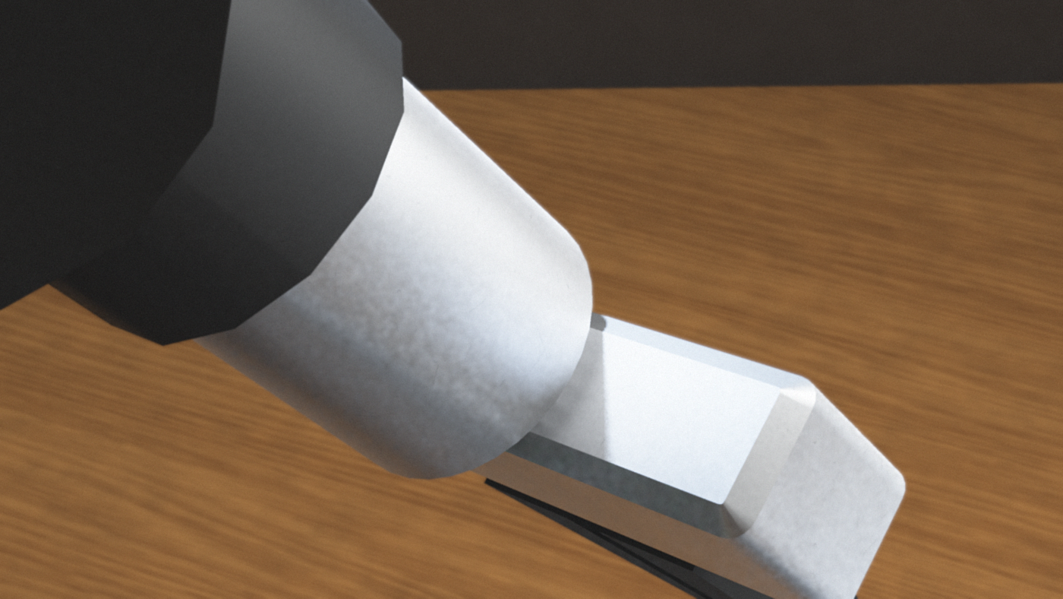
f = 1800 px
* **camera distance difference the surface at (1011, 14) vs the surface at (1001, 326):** 0.41 metres
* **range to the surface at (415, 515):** 2.16 metres
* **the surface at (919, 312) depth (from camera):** 2.49 metres
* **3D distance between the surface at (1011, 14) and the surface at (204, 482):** 1.51 metres
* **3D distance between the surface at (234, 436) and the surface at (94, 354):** 0.26 metres
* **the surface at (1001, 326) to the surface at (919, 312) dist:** 0.11 metres
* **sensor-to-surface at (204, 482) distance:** 2.20 metres
